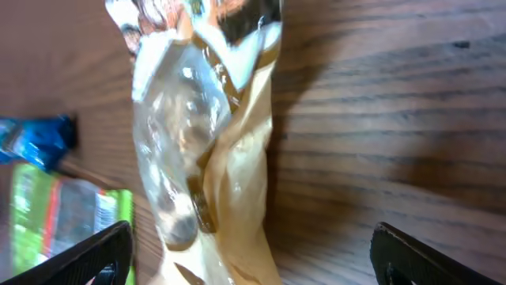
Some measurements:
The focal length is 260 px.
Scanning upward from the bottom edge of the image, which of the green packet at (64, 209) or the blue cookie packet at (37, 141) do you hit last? the blue cookie packet
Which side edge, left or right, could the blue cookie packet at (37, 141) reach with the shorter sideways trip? left
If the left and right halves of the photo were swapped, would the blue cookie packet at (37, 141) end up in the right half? yes
